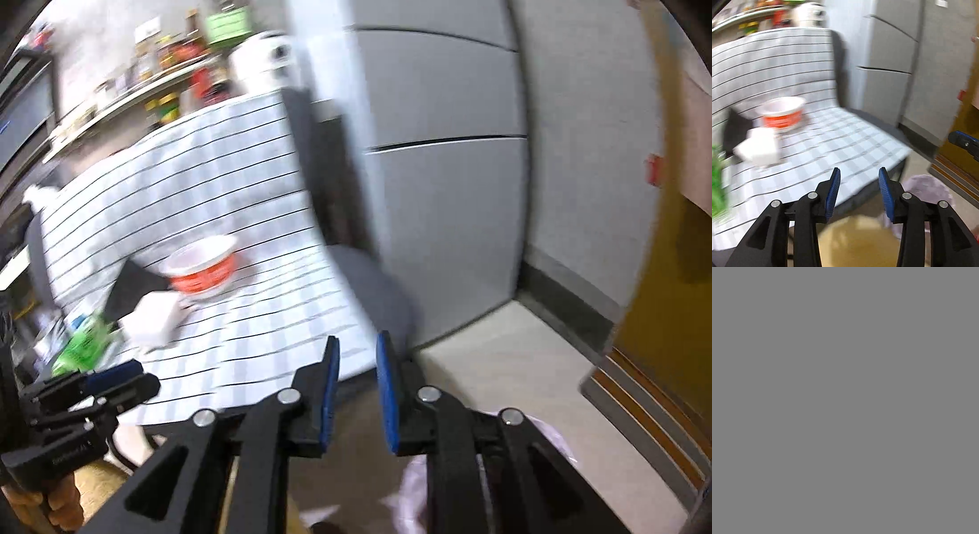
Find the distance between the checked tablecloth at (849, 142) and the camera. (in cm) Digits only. 30.9
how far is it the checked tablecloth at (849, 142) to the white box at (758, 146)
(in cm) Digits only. 21.1
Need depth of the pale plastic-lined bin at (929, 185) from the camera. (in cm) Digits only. 44.1
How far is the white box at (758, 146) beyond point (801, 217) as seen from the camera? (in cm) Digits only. 15.7
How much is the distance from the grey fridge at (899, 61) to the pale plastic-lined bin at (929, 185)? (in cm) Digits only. 68.8
